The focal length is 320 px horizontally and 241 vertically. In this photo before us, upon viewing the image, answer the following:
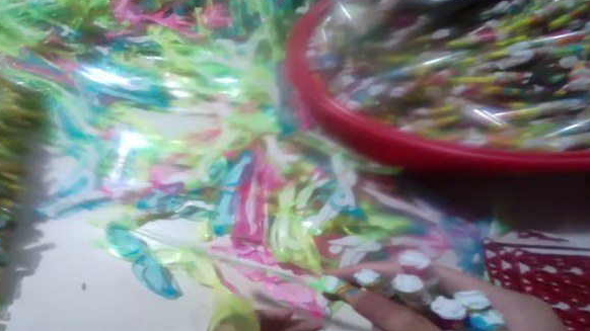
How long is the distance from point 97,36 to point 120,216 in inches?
16.35

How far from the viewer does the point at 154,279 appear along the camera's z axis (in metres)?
0.300

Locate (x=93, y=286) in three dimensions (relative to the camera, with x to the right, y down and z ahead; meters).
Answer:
(-0.216, 0.177, 0.291)

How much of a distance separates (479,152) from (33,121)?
21.24 inches

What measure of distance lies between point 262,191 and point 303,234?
0.069m

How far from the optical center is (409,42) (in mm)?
393

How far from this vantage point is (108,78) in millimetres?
439

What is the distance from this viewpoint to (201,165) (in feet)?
1.097

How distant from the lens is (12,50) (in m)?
0.441

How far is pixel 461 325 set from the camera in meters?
0.172

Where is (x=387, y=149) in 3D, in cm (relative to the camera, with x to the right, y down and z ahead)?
(6.9, -1.6, 30.4)

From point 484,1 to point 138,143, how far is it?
0.405m

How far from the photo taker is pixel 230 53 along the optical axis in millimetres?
463

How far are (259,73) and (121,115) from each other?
21.1cm

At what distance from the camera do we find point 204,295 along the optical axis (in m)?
0.299

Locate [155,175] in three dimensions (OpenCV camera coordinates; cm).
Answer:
(-16.1, 1.4, 34.8)

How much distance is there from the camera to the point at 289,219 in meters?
0.324
